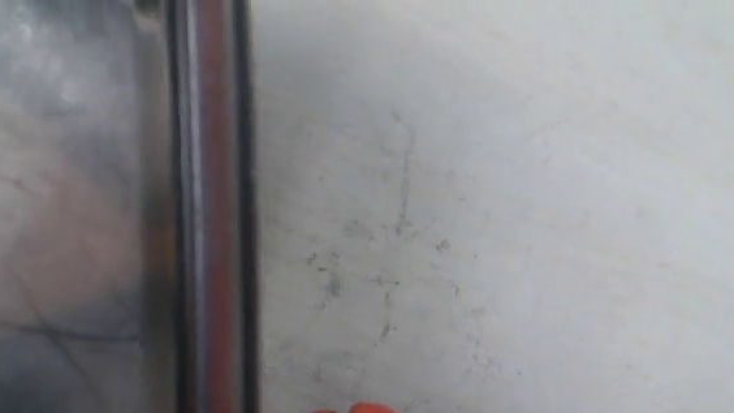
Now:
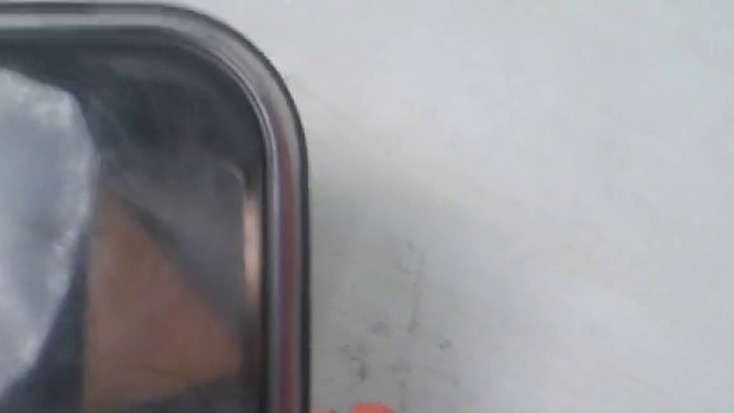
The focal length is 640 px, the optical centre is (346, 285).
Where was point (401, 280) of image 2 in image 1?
[383, 164]
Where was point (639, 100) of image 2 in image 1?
out of view
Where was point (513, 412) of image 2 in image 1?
[529, 328]
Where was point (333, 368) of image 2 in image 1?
[298, 281]
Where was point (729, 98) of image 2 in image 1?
out of view
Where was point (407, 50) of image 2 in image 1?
out of view
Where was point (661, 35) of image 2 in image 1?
out of view
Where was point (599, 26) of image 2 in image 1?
out of view
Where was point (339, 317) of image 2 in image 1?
[302, 215]
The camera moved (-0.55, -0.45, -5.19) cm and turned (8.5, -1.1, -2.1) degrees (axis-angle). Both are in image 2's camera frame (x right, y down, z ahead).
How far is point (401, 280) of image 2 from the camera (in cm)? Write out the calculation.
Same point in image 1: (383, 164)
Lens distortion: small
Without the rotation = (383, 164) rotated by (-8.5, 1.1, 2.1) degrees = (397, 262)
Disparity in y = 262 - 280 = -18 px
Pixels from centre = 262 - 285 = -23 px
Depth = (focal length * move down - pixels from centre * move ahead) / disparity = (640 * (-0.45) - (-23) * (-5.19)) / (-18) = (-288 - 119.37) / (-18) = -407.37 / (-18) = 22.6 cm
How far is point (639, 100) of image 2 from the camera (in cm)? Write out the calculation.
Same point in image 1: out of view, so can't triangulate
Depth ~ 23.2 cm
